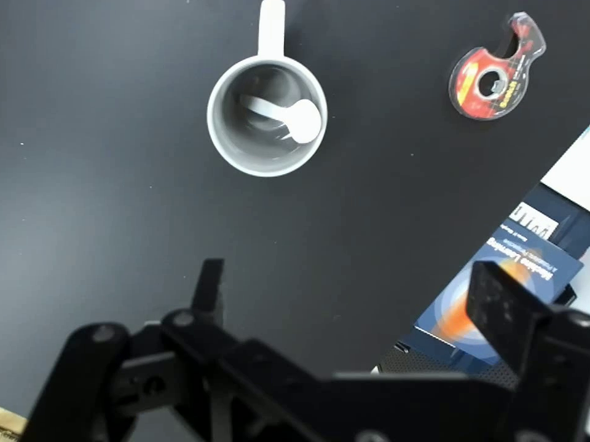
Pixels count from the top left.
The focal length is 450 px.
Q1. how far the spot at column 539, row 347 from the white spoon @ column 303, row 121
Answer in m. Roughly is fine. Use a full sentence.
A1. The segment joining the spot at column 539, row 347 and the white spoon @ column 303, row 121 has a length of 0.26 m.

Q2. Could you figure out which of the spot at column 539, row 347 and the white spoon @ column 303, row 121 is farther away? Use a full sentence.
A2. Of the pair the spot at column 539, row 347 and the white spoon @ column 303, row 121, the one farther out is the white spoon @ column 303, row 121.

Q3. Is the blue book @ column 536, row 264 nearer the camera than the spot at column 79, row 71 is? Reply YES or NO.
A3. NO

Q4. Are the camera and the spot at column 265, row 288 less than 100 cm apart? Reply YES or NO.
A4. YES

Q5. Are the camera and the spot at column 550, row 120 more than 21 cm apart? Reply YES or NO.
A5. YES

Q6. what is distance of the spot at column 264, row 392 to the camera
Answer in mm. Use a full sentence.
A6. The estimated depth of the spot at column 264, row 392 from the camera is 82 mm.

